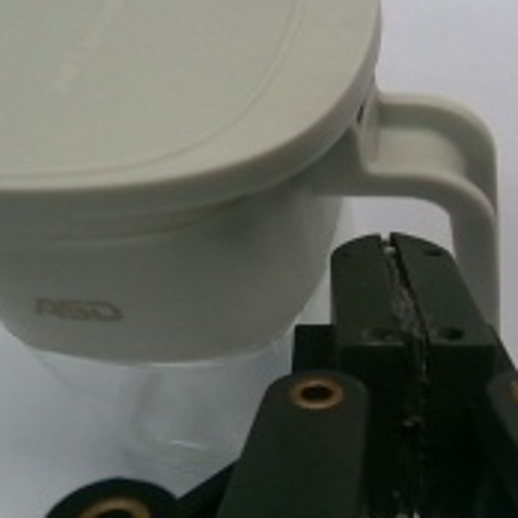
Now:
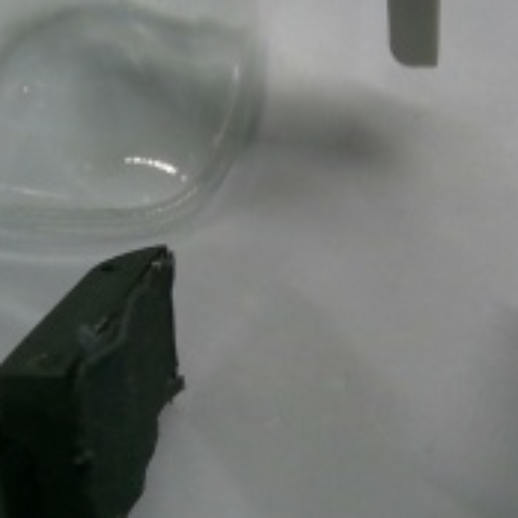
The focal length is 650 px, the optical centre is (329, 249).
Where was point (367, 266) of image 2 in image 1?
hidden
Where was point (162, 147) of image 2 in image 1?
hidden
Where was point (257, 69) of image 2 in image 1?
hidden
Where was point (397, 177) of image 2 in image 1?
hidden
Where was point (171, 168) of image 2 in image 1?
hidden
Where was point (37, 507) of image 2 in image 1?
on the gripper
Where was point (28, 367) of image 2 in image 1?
on the gripper
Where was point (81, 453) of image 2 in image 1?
on the gripper
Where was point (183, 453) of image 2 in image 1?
out of view
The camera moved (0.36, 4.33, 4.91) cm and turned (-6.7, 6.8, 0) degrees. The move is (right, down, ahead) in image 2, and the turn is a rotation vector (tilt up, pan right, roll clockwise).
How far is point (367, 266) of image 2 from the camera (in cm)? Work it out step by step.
Match in image 1: hidden, so can't triangulate
Estimated depth: about 12.4 cm
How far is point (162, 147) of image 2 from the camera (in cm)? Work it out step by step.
Match in image 1: hidden, so can't triangulate
Estimated depth: about 14.2 cm
